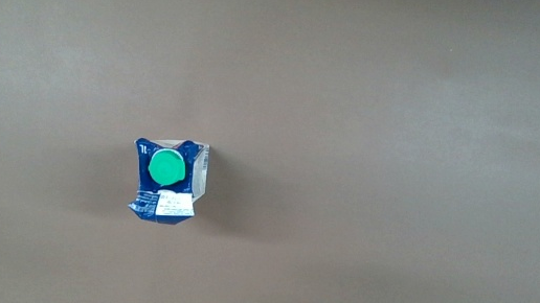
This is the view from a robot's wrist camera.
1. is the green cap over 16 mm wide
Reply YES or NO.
YES
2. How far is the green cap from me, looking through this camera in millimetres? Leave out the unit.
377
